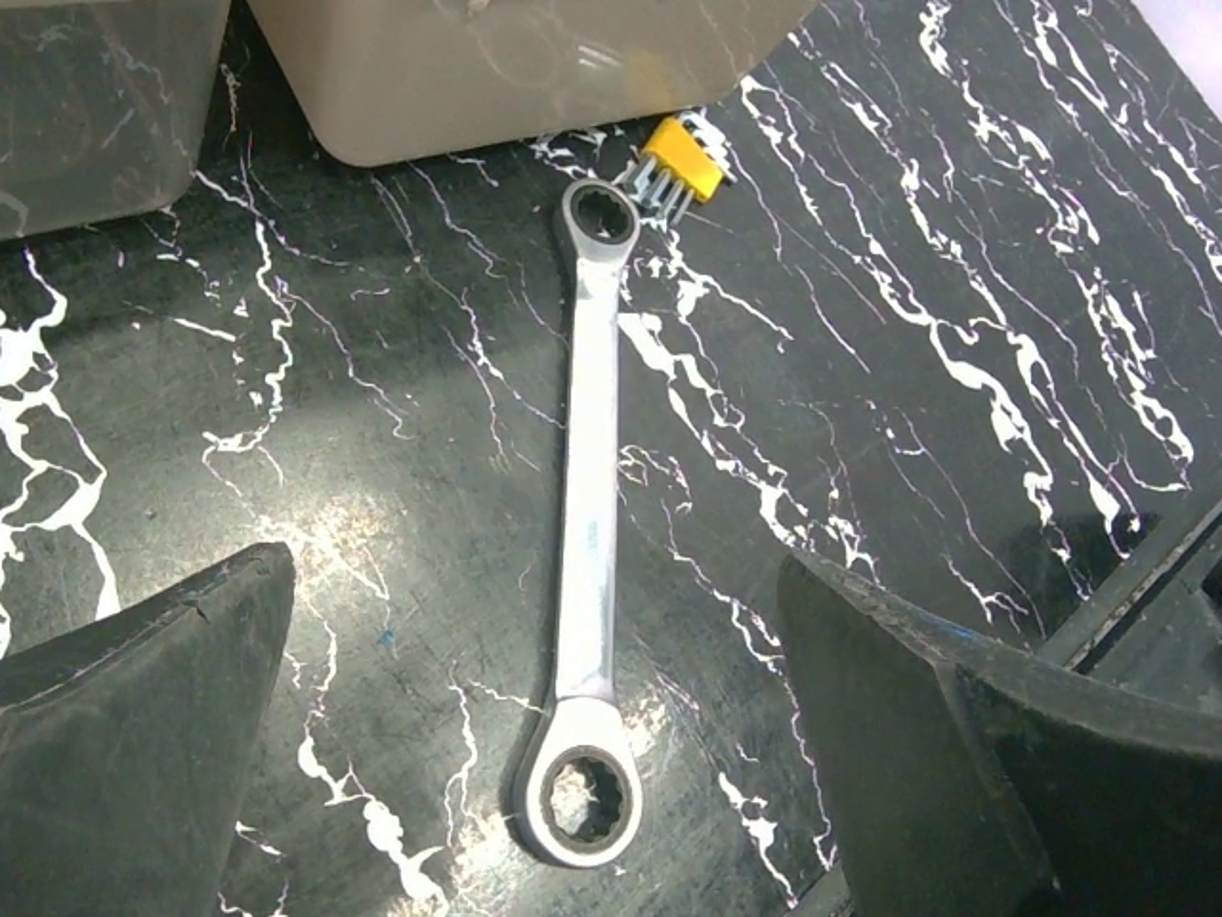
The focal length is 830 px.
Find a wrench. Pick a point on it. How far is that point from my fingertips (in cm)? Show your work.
Where the fingertips would meet: at (531, 565), depth ≈ 14.9 cm
Wrench: at (579, 740), depth ≈ 23.3 cm
Forward = object depth - fingertip depth = 23.3 - 14.9 = 8.4 cm
Right of the fingertips ≈ 1.2 cm
Down from the fingertips ≈ 5.9 cm
Straight-line distance = √(forward² + right² + down²) = √(8.4² + 1.2² + 5.9²) = 10.3 cm
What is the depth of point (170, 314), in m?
0.240
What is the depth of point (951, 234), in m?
0.398
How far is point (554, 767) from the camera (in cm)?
22.8
